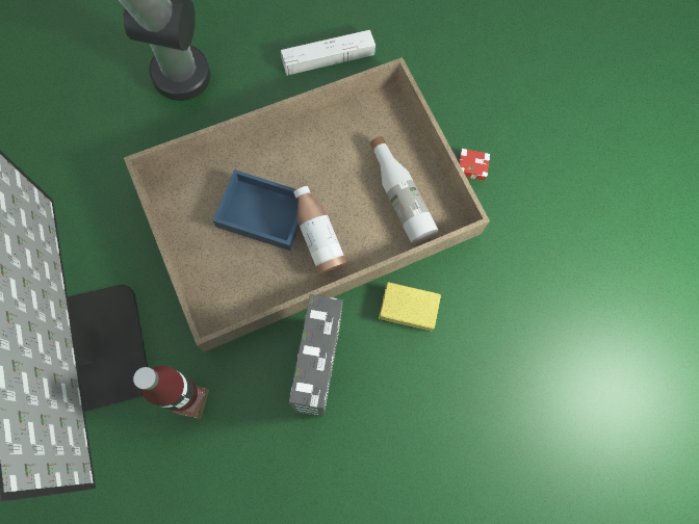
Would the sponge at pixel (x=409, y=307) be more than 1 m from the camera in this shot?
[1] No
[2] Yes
[2]
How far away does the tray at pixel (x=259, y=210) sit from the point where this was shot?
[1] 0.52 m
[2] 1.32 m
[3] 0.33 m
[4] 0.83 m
[2]
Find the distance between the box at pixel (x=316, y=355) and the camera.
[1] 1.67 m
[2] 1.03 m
[2]
